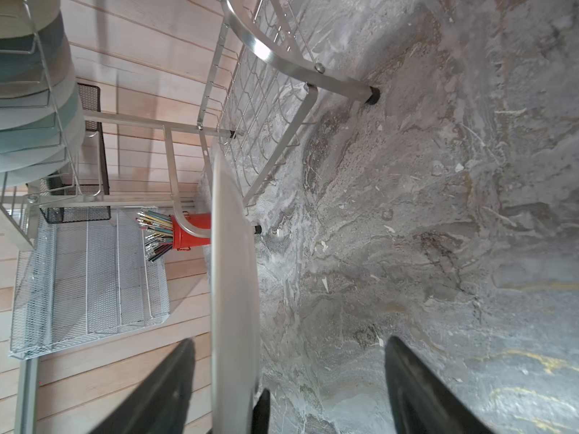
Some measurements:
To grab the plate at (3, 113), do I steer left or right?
That's left.
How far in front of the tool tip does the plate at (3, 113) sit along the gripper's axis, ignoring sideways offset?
The plate at (3, 113) is 15.3 cm ahead.
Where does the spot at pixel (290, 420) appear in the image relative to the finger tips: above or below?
The spot at pixel (290, 420) appears below the finger tips in the image.
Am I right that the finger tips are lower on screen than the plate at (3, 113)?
Yes.
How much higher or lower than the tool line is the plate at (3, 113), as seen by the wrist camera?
6.6 cm up in the tool frame.
